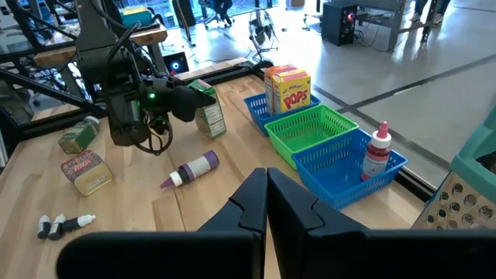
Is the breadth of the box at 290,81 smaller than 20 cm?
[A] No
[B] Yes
B
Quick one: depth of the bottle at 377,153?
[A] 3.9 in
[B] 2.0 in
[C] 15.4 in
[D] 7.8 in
C
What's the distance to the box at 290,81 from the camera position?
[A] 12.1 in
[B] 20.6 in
B
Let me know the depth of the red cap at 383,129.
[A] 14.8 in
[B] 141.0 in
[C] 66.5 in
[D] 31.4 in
A
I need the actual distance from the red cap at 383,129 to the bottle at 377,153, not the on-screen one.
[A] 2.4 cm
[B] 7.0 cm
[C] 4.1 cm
C
